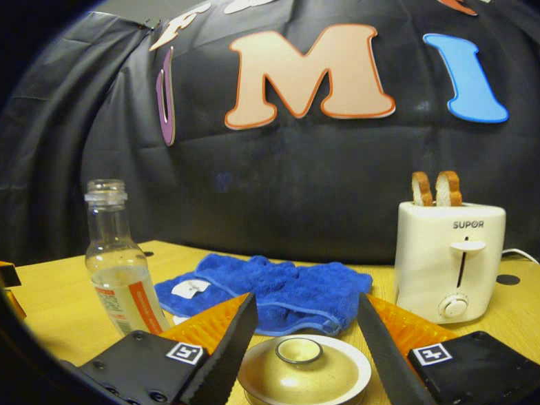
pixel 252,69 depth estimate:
44.5 centimetres.
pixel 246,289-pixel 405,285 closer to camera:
Pixel 405,285.
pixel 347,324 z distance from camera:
21.1 centimetres.
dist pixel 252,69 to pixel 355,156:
34.8 centimetres.
